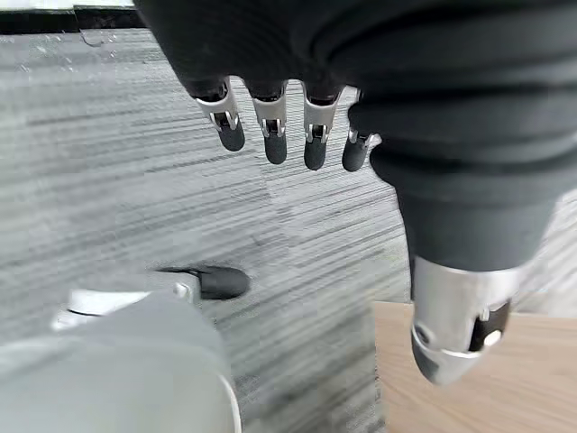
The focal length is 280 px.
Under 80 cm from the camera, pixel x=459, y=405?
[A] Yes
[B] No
[A]
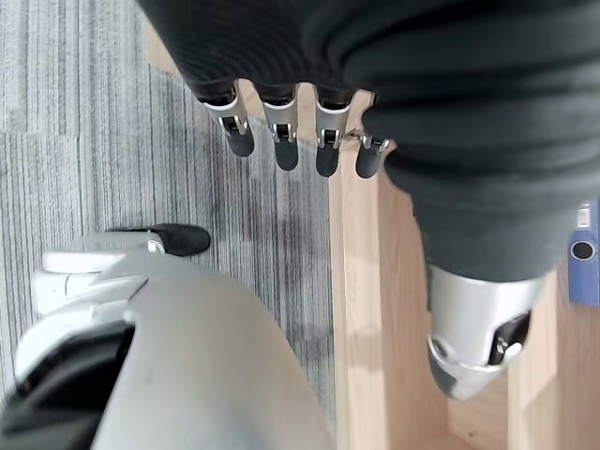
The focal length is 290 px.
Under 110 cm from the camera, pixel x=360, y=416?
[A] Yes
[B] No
[A]
